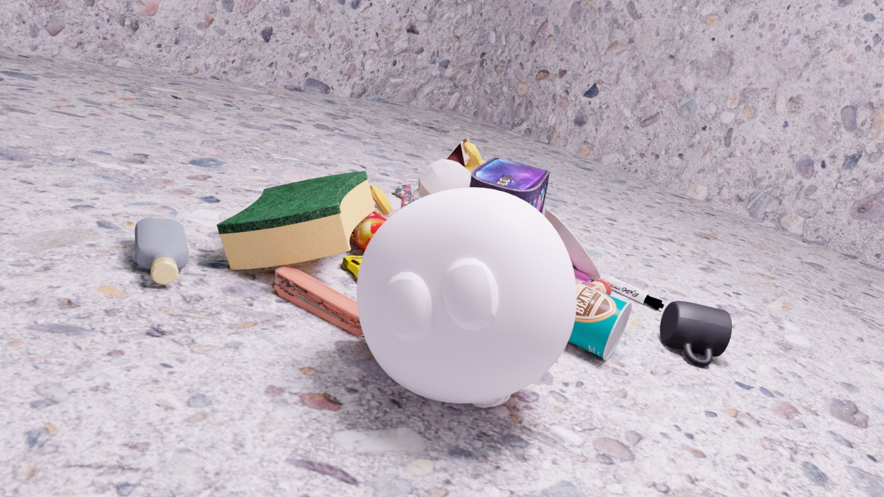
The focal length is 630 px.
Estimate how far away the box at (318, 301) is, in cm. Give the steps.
Edge pixels: (274, 275), (359, 319)
Real span ≈ 13.9 cm
Span in pixels = √((359 − 274)² + (319 − 275)²) = 96 px
Depth = focal length × real span / span in pixels = 630 × 13.9 / 96 = 91.2 cm
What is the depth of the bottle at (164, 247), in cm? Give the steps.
Edge pixels: (160, 218), (160, 285)
Real span ≈ 9.9 cm
Span in pixels = 285 − 218 = 67 px
Depth = focal length × real span / span in pixels = 630 × 9.9 / 67 = 93.1 cm
